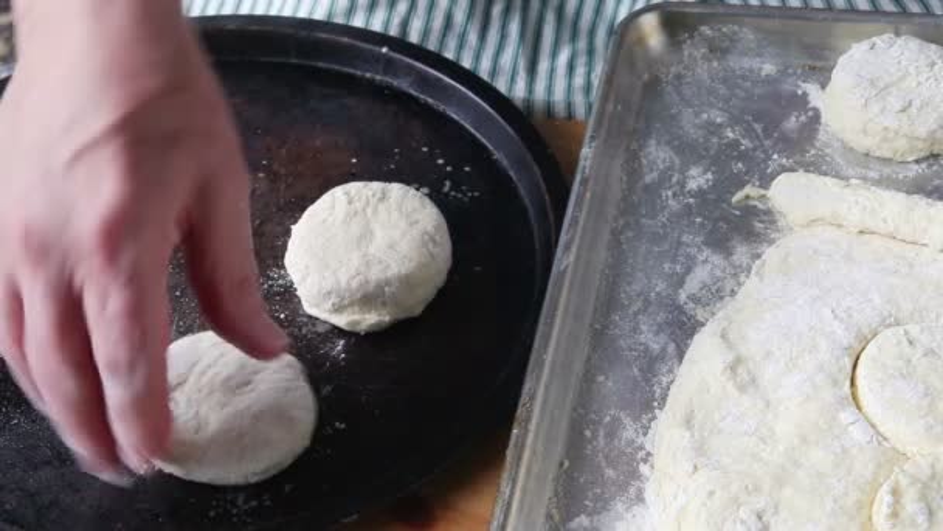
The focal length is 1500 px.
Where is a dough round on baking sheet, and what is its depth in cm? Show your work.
Pixel: (369, 255)
Edge pixels: (293, 280), (447, 229)
Size in pixels = √((447 - 293)² + (280 - 229)²) = 162 px
True size ≈ 6.5 cm
Depth = focal length · true size / size in pixels = 1500 · 6.5 / 162 = 60.2 cm
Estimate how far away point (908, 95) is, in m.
0.589
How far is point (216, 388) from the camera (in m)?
0.557
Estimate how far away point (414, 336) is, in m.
0.597
